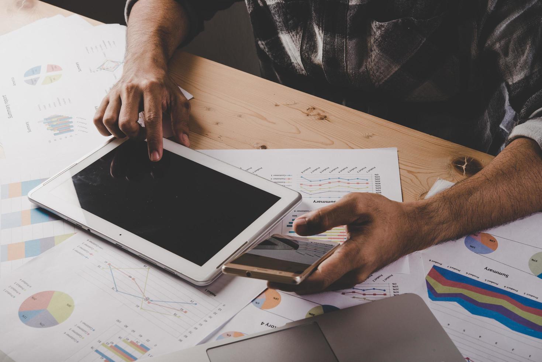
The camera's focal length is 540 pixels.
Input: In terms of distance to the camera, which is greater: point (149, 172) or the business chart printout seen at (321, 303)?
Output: point (149, 172)
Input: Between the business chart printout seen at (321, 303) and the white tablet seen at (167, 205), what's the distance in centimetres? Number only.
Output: 19.4
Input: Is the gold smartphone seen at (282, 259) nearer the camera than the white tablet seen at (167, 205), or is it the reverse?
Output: gold smartphone
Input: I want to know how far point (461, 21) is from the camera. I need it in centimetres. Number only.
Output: 76.0
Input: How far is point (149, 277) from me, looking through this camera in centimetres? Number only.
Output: 53.9
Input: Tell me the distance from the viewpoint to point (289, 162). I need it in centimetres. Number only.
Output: 66.1
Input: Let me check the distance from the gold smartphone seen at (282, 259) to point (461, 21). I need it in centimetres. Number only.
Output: 46.8
